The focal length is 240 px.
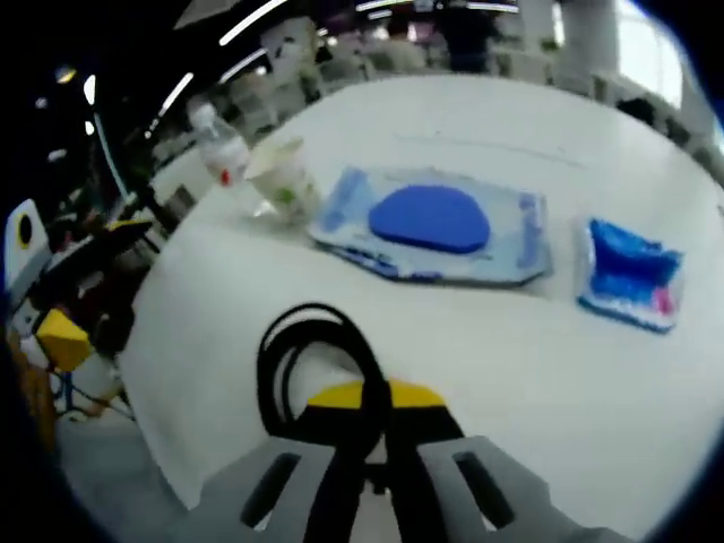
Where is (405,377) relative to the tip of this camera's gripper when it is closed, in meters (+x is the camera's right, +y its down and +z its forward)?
(0.011, 0.011, 0.019)

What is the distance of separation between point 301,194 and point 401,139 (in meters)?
0.20

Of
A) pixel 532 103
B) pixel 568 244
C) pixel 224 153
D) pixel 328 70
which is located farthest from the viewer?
pixel 328 70

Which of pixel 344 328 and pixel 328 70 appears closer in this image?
pixel 344 328

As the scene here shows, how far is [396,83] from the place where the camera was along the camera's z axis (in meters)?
0.62

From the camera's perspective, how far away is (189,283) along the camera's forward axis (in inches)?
10.93

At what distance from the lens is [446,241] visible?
0.606 feet

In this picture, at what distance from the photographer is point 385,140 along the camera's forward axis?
0.34 meters

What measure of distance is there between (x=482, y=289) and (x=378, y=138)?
1.006 feet

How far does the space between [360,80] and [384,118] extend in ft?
8.21

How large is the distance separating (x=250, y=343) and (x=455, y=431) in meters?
0.19

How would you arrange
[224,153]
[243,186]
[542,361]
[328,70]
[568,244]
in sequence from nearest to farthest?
[542,361], [568,244], [224,153], [243,186], [328,70]

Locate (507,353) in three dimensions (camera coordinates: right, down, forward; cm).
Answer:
(9.0, 5.1, 13.6)

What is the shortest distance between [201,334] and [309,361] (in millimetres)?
152

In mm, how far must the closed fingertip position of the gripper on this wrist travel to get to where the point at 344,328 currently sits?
40

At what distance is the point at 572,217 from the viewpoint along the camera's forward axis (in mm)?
175

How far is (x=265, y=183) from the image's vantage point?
0.695 feet

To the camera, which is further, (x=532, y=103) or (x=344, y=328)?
(x=532, y=103)

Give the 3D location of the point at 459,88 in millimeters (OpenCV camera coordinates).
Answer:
(233, -495, 463)

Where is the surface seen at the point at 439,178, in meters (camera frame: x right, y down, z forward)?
(0.070, -0.100, 0.227)

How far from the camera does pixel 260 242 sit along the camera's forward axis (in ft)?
0.89

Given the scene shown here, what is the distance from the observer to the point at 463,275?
16.8 centimetres

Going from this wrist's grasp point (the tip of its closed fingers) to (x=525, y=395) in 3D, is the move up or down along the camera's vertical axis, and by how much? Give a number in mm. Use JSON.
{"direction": "down", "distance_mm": 21}

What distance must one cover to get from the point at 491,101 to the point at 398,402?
1.913 ft

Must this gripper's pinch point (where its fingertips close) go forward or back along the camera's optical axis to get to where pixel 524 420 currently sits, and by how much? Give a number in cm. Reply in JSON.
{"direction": "back", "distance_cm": 2.0}

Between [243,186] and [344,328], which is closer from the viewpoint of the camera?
[344,328]

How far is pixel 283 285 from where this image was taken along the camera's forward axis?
22.0 cm
